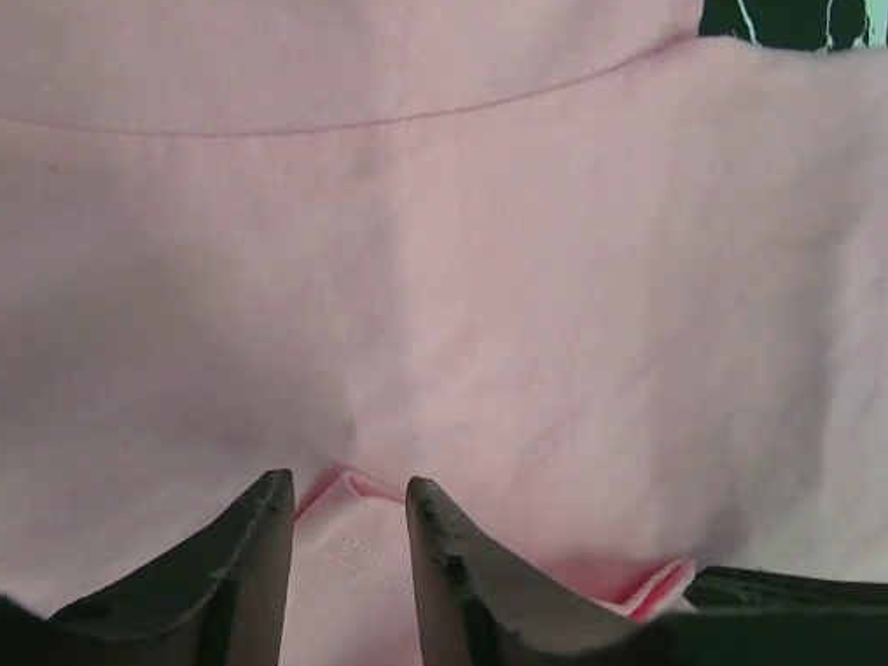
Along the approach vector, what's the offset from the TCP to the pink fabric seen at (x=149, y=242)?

The pink fabric seen at (x=149, y=242): 34mm.

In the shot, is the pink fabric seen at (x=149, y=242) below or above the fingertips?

In the shot, the pink fabric seen at (x=149, y=242) is above the fingertips.

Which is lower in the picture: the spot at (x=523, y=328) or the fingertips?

The fingertips are lower in the picture.

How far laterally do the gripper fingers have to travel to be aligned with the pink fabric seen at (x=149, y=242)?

Best guess: 42mm left.

